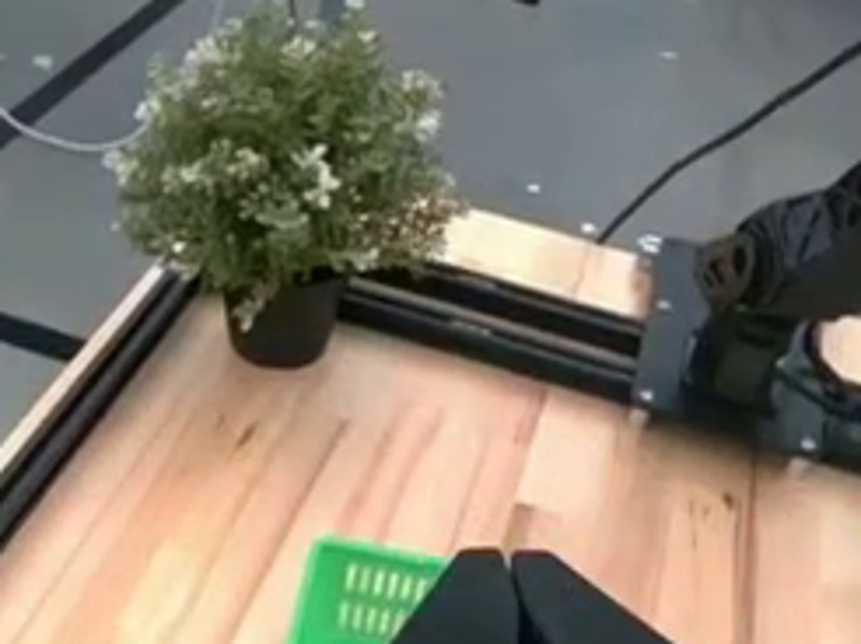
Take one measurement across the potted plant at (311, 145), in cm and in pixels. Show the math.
True size ≈ 16.7 cm
Opposite edges: (176, 269), (393, 71)
Size in the image = sqrt((393 - 176)^2 + (269 - 71)^2) = 294 px
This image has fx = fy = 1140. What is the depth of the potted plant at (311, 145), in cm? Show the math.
Depth = focal length * true size / size in the image = 1140 * 16.7 / 294 = 64.8 cm
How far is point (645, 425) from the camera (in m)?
0.75
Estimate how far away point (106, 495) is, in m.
0.64
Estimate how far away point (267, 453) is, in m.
0.68
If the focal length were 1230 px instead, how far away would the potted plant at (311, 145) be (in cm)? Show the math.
Depth = focal length * true size / size in the image = 1230 * 16.7 / 294 = 69.9 cm
